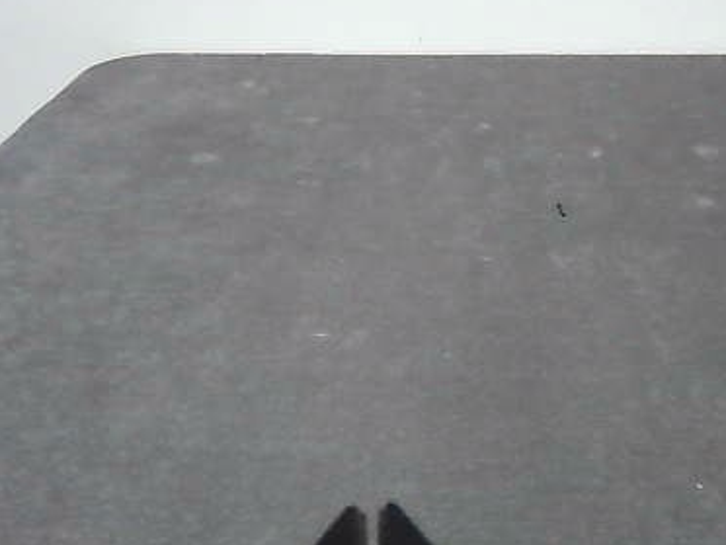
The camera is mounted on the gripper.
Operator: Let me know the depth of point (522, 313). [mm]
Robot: 383
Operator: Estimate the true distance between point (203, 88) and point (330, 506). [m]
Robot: 0.442
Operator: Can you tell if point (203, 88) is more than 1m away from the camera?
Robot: nope
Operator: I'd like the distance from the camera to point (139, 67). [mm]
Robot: 707
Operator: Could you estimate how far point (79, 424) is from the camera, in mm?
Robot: 324
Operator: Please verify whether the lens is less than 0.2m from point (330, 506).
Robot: nope
